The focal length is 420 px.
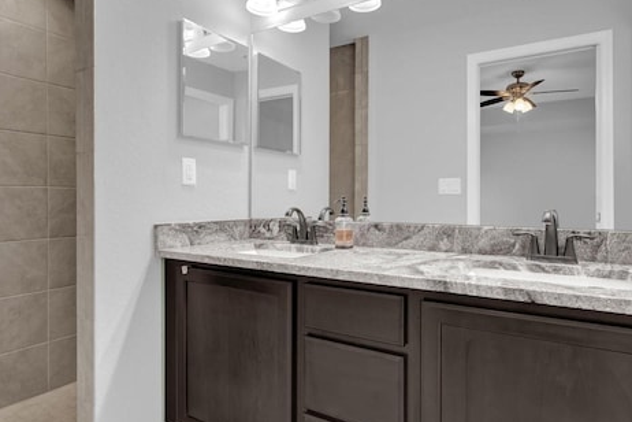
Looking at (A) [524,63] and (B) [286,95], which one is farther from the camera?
(B) [286,95]

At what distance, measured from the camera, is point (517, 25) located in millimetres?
1611

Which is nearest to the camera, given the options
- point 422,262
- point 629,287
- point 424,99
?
point 629,287

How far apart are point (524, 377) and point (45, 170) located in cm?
254

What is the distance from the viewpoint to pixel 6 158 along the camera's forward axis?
7.39 ft

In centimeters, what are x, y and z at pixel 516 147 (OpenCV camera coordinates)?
(76, -24, 159)

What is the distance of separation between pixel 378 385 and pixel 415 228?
0.78 meters

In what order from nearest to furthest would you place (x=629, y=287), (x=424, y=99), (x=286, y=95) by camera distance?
(x=629, y=287), (x=424, y=99), (x=286, y=95)

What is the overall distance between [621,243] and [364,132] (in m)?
1.11

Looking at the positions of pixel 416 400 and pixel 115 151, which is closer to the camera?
pixel 416 400

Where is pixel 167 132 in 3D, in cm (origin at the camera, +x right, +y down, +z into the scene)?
(-66, -35, 190)

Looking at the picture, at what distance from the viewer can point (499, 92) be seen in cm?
164

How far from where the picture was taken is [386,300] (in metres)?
1.24

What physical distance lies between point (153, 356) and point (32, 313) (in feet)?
3.30

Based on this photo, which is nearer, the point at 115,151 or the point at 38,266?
the point at 115,151

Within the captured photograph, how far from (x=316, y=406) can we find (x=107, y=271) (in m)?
0.94

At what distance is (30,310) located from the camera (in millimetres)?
2381

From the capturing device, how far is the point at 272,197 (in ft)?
7.65

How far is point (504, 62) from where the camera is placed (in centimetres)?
164

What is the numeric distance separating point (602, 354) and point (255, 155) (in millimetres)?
1810

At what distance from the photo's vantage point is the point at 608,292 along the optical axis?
0.95 metres

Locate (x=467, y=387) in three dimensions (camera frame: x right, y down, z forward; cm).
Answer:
(40, 46, 111)

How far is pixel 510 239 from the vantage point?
1.60 m
